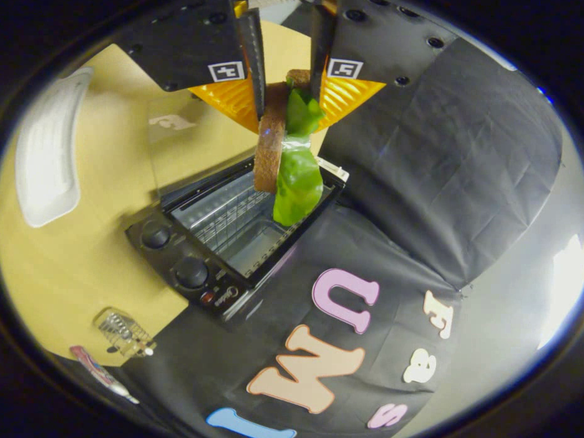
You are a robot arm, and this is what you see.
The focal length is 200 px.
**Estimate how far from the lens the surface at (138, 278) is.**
About 12.7 inches.

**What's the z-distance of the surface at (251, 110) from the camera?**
About 3.8 inches.

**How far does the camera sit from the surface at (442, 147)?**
About 29.6 inches.

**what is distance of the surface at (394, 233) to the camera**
About 41.0 inches.

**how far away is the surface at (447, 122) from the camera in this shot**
About 26.5 inches.

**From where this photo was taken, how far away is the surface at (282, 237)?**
About 11.1 inches.

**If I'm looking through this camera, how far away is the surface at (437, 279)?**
About 37.9 inches.

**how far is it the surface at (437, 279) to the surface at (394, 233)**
About 18.4 inches.

